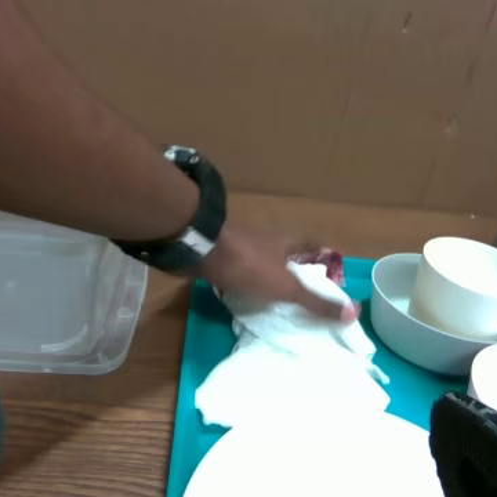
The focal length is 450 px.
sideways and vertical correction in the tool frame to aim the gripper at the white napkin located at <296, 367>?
In gripper coordinates, pointing the fingers straight at the white napkin located at <296, 367> calls for a shift of 5.4 cm right and 13.9 cm down.
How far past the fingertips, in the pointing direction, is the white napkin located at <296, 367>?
Along the tool axis, the white napkin located at <296, 367> sits beyond the tool tip by 17.4 cm.
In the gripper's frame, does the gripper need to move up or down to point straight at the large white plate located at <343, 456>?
In the tool frame, pointing straight at the large white plate located at <343, 456> requires the gripper to move down.
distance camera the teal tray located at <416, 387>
The range from the camera to the teal tray located at <416, 387> is 32.8 cm.
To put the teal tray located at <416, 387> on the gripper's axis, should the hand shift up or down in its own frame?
In gripper coordinates, pointing straight at the teal tray located at <416, 387> requires the gripper to move down.
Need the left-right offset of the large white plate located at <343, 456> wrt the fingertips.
Centering the tool tip on the large white plate located at <343, 456> calls for a sideways translation of 7.4 cm right.
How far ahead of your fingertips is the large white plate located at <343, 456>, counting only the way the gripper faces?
Along where the gripper points, the separation between its tips and the large white plate located at <343, 456> is 11.4 cm.
